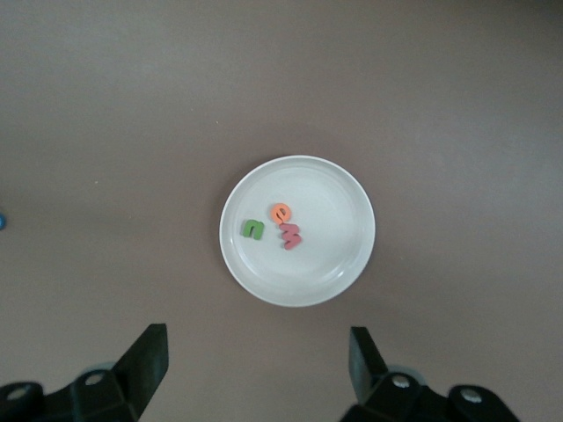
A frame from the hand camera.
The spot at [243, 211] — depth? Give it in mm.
Its depth is about 438 mm.
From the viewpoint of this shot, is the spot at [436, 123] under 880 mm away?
Yes
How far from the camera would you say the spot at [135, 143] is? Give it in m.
Roughly 0.42 m.
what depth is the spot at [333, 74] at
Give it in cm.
Close to 42 cm.
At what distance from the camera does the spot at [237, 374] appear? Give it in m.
Around 0.49 m.
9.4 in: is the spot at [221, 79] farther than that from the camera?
Yes
